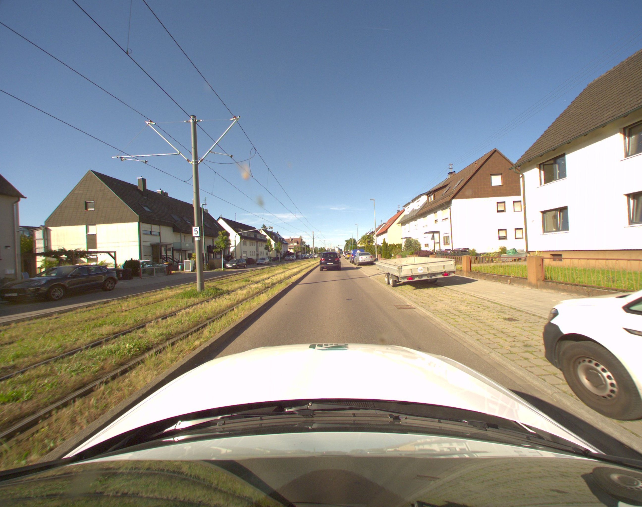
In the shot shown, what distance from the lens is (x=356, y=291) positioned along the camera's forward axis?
9.51 m

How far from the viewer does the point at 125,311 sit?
7023mm

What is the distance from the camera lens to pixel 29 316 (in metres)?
7.60

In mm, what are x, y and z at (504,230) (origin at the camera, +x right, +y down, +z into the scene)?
(17680, -2085, 23713)

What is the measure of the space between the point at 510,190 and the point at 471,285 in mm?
20936

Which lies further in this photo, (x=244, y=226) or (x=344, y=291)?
(x=244, y=226)

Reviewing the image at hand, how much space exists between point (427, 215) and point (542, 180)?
54.4 feet

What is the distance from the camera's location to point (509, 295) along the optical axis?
6.69m

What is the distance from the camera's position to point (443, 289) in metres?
8.59

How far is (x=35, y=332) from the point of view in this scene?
17.3 feet

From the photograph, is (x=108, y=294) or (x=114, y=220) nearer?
(x=108, y=294)

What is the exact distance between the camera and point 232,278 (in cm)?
1759

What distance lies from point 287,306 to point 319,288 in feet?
12.2

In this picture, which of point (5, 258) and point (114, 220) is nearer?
point (5, 258)

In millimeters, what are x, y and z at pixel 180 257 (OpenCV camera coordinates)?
(-20505, 763, 34085)

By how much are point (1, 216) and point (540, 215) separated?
34869 millimetres

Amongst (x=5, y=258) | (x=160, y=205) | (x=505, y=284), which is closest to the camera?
(x=505, y=284)

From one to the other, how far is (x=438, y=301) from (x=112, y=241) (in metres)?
35.6

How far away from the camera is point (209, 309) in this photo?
6720 mm

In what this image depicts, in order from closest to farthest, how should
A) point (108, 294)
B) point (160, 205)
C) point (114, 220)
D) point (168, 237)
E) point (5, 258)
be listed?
point (108, 294), point (5, 258), point (114, 220), point (168, 237), point (160, 205)

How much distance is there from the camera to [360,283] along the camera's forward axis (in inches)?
464

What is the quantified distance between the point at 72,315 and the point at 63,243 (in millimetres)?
32588

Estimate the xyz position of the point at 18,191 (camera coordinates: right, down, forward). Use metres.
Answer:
(-22.42, -4.33, 17.55)
